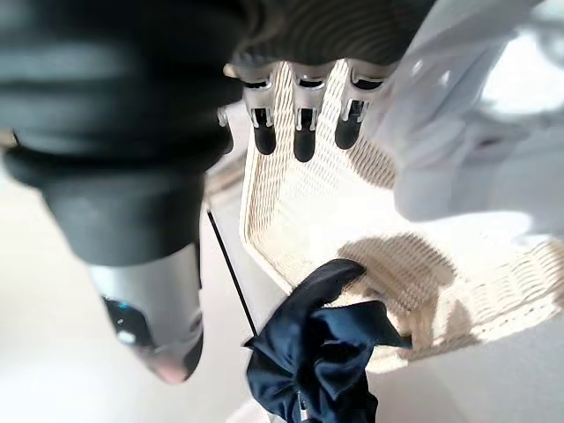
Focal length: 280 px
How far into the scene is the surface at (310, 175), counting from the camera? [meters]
0.41 m from the camera.

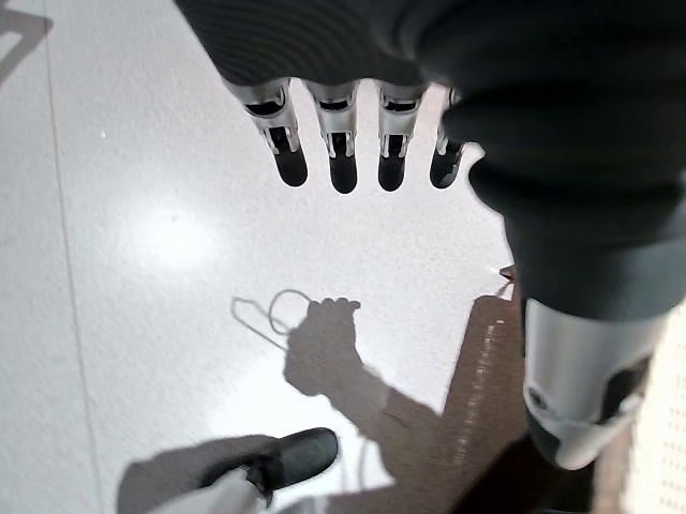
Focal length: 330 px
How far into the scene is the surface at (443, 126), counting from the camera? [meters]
0.07 m from the camera.

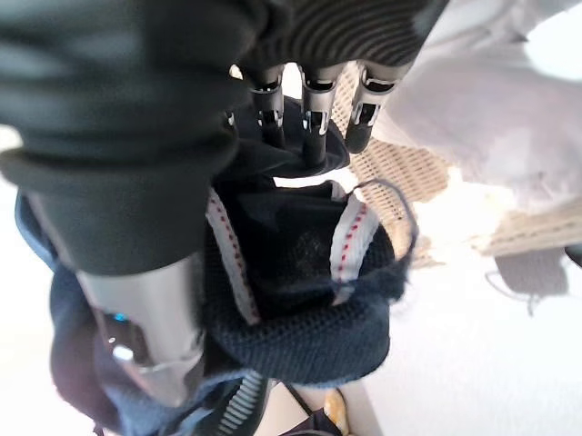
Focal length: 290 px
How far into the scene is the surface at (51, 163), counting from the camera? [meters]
0.05 m from the camera.

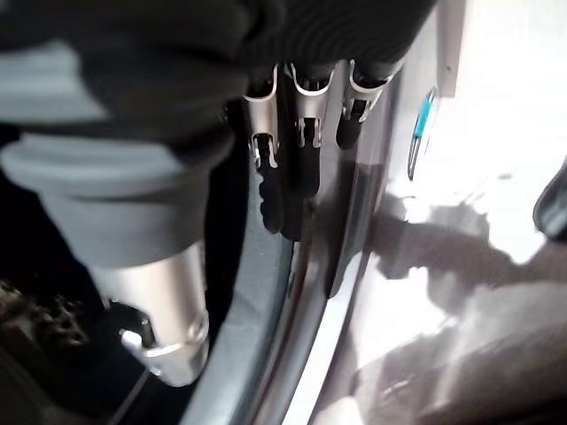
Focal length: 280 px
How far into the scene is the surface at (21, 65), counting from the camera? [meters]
0.04 m from the camera.

